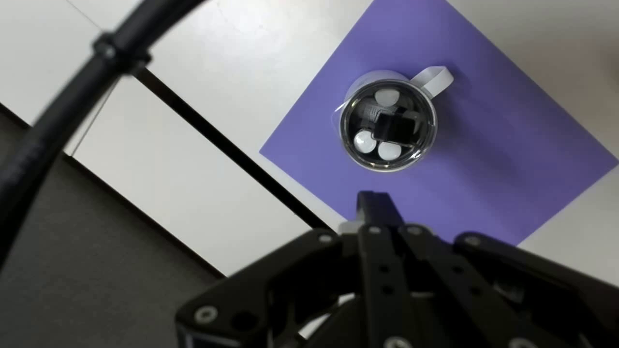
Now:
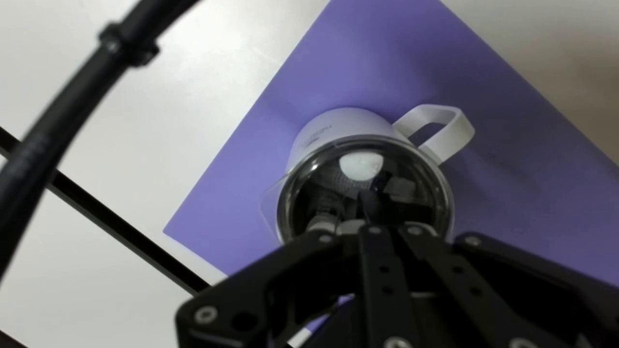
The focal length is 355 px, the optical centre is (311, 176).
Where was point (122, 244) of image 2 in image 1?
[231, 158]
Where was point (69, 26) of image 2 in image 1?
[211, 16]
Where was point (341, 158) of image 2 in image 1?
[375, 93]
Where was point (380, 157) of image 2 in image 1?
[397, 92]
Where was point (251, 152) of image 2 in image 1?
[318, 97]
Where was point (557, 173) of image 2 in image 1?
[523, 115]
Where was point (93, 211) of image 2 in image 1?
[214, 136]
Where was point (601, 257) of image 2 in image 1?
[554, 176]
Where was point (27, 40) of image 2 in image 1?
[185, 25]
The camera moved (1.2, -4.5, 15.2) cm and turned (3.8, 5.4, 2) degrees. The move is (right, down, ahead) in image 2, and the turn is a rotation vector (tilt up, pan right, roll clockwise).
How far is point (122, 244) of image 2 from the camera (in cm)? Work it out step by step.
In image 1: (231, 158)
Lens distortion: small
Corrected for the turn = (231, 158) rotated by (-3.8, -5.4, -2) degrees = (195, 185)
Shift in x = 195 - 122 = 73 px
Pixels from centre = 195 - 311 = -116 px
Depth = (focal length * move right - pixels from centre * move ahead) / shift = (355 * 1.2 - (-116) * 15.2) / 73 = (426 - (-1763.2)) / 73 = 2189.2 / 73 = 30.0 cm
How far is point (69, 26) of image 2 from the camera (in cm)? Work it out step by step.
In image 1: (211, 16)
Lens distortion: small
Corrected for the turn = (211, 16) rotated by (-3.8, -5.4, -2) degrees = (172, 43)
Shift in x = 172 - 69 = 103 px
Pixels from centre = 172 - 311 = -139 px
Depth = (focal length * move right - pixels from centre * move ahead) / shift = (355 * 1.2 - (-139) * 15.2) / 103 = (426 - (-2112.8)) / 103 = 2538.8 / 103 = 24.6 cm
